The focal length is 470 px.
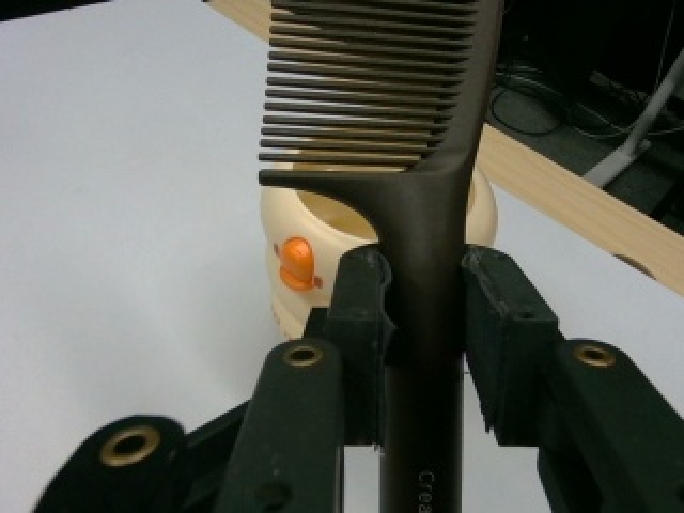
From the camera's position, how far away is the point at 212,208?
315 millimetres

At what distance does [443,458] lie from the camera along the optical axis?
0.274 ft

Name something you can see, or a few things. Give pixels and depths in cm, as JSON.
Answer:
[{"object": "teeth", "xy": [370, 86], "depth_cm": 8.5}]

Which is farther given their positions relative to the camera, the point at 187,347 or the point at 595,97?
the point at 595,97

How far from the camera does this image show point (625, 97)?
1602mm

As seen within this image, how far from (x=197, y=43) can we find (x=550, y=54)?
5.062ft

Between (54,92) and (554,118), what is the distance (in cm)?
161.0

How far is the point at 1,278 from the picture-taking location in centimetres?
27.1

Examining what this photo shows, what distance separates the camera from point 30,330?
0.251 meters

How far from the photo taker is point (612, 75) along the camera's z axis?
5.276 ft

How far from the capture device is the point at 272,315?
264 mm

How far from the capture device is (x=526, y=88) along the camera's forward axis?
1.707 meters

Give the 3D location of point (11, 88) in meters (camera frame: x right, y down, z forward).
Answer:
(-0.257, -0.131, 0.386)

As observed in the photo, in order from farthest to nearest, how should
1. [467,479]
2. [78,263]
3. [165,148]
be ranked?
[165,148] > [78,263] > [467,479]

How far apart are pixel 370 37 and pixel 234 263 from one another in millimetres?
217

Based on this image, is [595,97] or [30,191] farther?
[595,97]

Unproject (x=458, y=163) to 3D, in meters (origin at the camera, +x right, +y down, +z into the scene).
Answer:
(0.021, -0.017, 0.082)

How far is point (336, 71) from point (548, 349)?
0.061m
